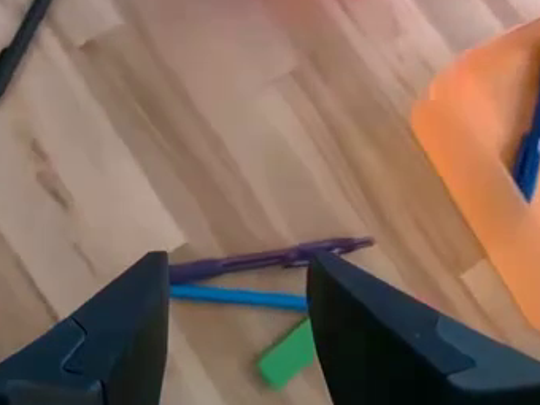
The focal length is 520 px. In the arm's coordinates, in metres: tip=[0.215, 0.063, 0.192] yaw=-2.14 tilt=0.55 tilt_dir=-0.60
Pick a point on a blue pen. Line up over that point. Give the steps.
Blue pen: pixel (232, 299)
Where the gripper would land: (208, 277)
Gap right in the picture ≈ 0.014 m
Gap up in the picture ≈ -0.012 m
Picture right, in the arm's axes = (cos(yaw), sin(yaw)) = (cos(-2.14), sin(-2.14)) = (-0.539, -0.842)
Picture up, in the arm's axes = (-sin(yaw), cos(yaw)) = (0.842, -0.539)
Move = gap right × picture right + gap up × picture up = 0.014 × (-0.539, -0.842) + (-0.012) × (0.842, -0.539) = (-0.018, -0.005) m
Target = tip + move = (0.215, 0.063) + (-0.018, -0.005) = (0.197, 0.058) m
Length of the move = √((-0.018)² + (-0.005)²) = 0.019 m
Lined up to begin with (within 0.02 m)? 0.019 < 0.02, so yes
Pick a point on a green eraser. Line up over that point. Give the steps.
Green eraser: pixel (283, 354)
Where the gripper would land: (208, 277)
Gap right in the picture ≈ 0.044 m
Gap up in the picture ≈ -0.045 m
Picture right, in the arm's axes = (cos(yaw), sin(yaw)) = (cos(-2.14), sin(-2.14)) = (-0.539, -0.842)
Picture up, in the arm's axes = (-sin(yaw), cos(yaw)) = (0.842, -0.539)
Move = gap right × picture right + gap up × picture up = 0.044 × (-0.539, -0.842) + (-0.045) × (0.842, -0.539) = (-0.062, -0.013) m
Target = tip + move = (0.215, 0.063) + (-0.062, -0.013) = (0.153, 0.050) m
Length of the move = √((-0.062)² + (-0.013)²) = 0.063 m
Lined up to begin with (within 0.02 m)? 0.063 ≥ 0.02, so no
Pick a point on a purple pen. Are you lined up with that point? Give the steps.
Purple pen: pixel (266, 261)
Where the gripper would land: (208, 277)
Gap right in the picture ≈ 0.035 m
Gap up in the picture ≈ 0.010 m
Picture right, in the arm's axes = (cos(yaw), sin(yaw)) = (cos(-2.14), sin(-2.14)) = (-0.539, -0.842)
Picture up, in the arm's axes = (-sin(yaw), cos(yaw)) = (0.842, -0.539)
Move = gap right × picture right + gap up × picture up = 0.035 × (-0.539, -0.842) + 0.010 × (0.842, -0.539) = (-0.010, -0.035) m
Target = tip + move = (0.215, 0.063) + (-0.010, -0.035) = (0.205, 0.028) m
Length of the move = √((-0.010)² + (-0.035)²) = 0.036 m
Lined up (within 0.02 m)? 0.036 ≥ 0.02, so no
